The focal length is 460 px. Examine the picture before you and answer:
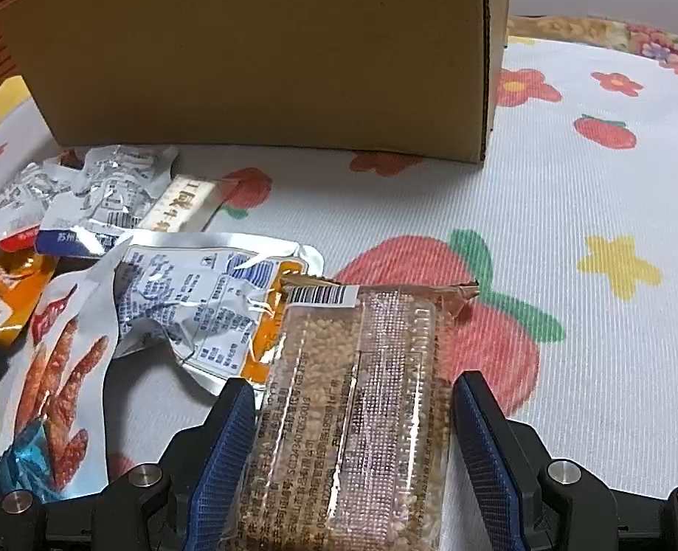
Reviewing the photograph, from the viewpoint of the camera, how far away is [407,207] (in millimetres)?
180

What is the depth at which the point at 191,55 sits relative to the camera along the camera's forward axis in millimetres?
193

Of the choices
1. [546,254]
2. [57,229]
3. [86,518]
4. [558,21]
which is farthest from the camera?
[558,21]

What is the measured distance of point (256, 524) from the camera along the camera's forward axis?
0.293 feet

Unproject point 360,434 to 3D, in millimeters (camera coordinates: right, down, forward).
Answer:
(5, 36, 99)

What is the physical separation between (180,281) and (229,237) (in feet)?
0.09

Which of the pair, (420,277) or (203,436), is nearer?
(203,436)

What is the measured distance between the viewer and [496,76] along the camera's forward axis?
188mm

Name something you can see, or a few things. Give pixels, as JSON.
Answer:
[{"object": "clear-wrapped grain bar", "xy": [357, 426]}]

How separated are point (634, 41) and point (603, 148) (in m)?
1.05

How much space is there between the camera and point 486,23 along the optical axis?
0.14 meters

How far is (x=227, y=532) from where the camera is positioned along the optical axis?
0.09 m

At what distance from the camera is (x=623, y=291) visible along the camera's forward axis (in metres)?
0.14

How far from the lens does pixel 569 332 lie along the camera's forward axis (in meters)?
0.13

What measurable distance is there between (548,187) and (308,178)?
0.11 m

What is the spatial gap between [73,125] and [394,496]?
0.30 m

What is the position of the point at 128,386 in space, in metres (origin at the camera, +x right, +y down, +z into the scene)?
(-0.072, 0.038, 0.141)

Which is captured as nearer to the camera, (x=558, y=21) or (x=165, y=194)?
(x=165, y=194)
